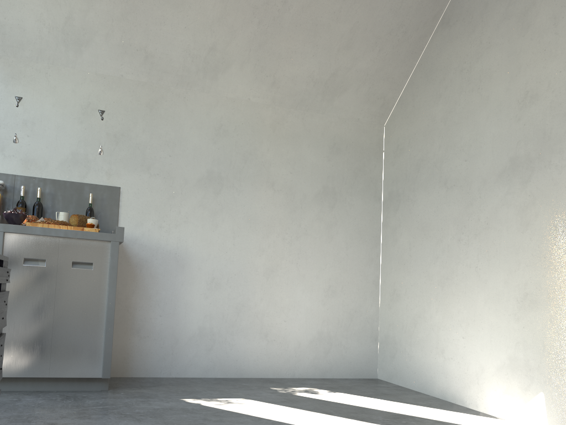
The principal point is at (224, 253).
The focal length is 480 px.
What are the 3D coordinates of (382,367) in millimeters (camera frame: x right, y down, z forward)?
(1421, 1025, 4356)

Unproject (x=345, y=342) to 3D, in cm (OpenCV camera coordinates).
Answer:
(109, 79, 433)

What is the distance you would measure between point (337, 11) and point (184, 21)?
3.94 feet

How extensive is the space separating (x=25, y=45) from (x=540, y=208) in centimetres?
368

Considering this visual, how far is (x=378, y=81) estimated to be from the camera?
4248 mm

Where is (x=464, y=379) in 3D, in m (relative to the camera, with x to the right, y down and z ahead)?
(1.71, 0.90, 3.45)

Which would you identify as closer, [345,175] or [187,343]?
[187,343]

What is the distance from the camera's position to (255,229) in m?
4.13

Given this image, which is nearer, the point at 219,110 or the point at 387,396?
the point at 387,396

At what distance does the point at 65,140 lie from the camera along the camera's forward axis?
146 inches

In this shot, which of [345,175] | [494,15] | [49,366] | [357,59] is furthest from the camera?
[345,175]

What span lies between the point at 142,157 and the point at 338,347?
7.69 feet

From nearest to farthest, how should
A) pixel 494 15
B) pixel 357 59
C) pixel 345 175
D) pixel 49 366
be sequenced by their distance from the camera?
pixel 49 366
pixel 494 15
pixel 357 59
pixel 345 175

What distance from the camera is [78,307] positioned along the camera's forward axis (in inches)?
124

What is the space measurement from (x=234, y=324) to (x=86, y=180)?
1.65 meters

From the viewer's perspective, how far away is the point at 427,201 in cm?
394

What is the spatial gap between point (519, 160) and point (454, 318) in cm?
119

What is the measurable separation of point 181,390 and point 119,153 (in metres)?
1.88

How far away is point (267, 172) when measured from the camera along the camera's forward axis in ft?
13.8

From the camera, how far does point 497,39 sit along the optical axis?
11.1 feet

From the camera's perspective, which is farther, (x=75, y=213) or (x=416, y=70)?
(x=416, y=70)

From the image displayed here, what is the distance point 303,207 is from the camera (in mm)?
4281

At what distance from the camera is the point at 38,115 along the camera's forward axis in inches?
144
